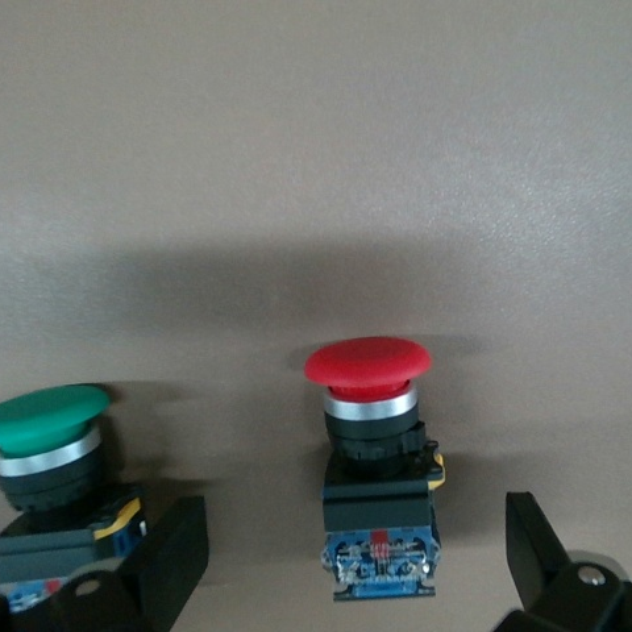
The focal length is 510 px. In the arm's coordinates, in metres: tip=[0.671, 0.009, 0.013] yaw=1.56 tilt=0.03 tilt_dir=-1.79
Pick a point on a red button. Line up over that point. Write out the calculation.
Red button: at (370, 475)
Where the gripper would land: (356, 503)
Gap right in the picture ≈ 0.005 m
Gap up in the picture ≈ 0.010 m
Picture right, in the arm's axes = (cos(yaw), sin(yaw)) = (cos(1.56), sin(1.56)) = (0.011, 1.000)
Picture up, in the arm's axes = (-sin(yaw), cos(yaw)) = (-1.000, 0.011)
Move = gap right × picture right + gap up × picture up = 0.005 × (0.011, 1.000) + 0.010 × (-1.000, 0.011) = (-0.010, 0.005) m
Goal = tip + move = (0.671, 0.009) + (-0.010, 0.005) = (0.661, 0.014) m
Length of the move = √((-0.010)² + 0.005²) = 0.011 m
Lined up before the move (within 0.02 m)? 0.011 < 0.02, so yes
